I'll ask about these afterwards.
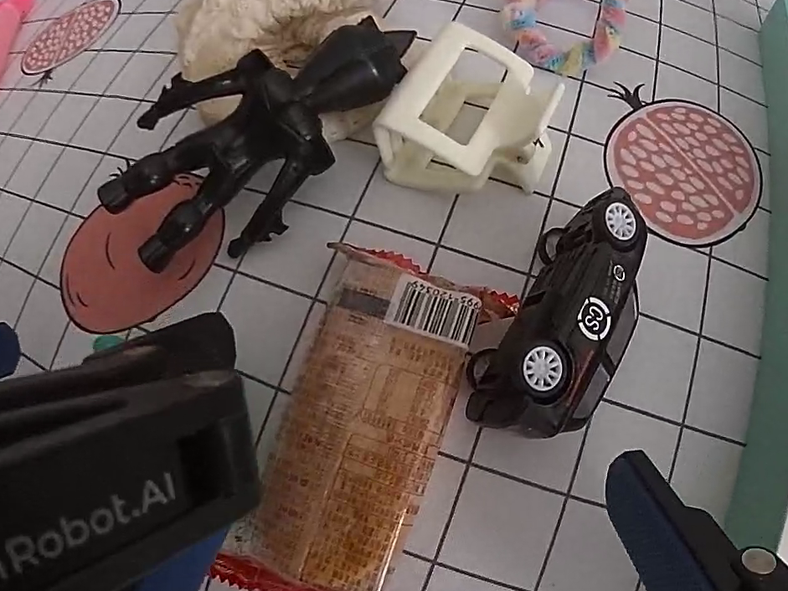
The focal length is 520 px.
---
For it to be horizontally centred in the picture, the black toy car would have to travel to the left.
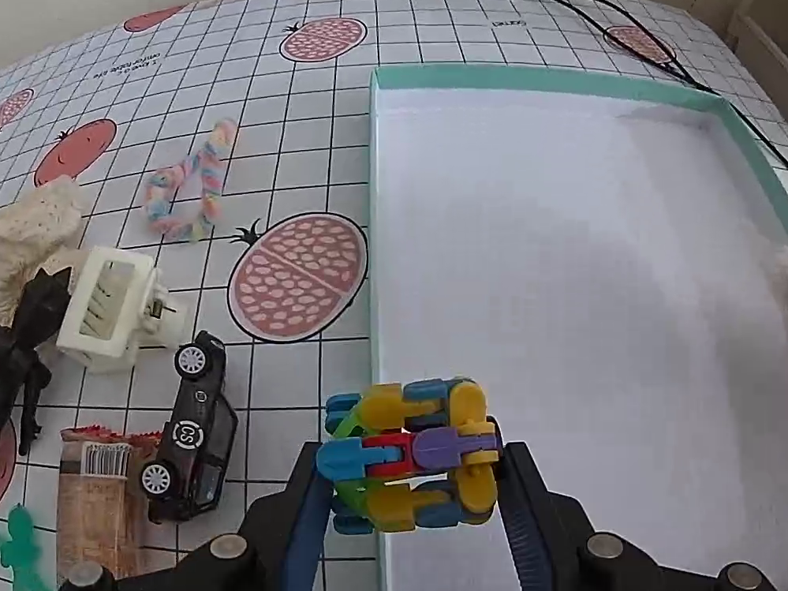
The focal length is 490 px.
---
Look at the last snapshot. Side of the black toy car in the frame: left.
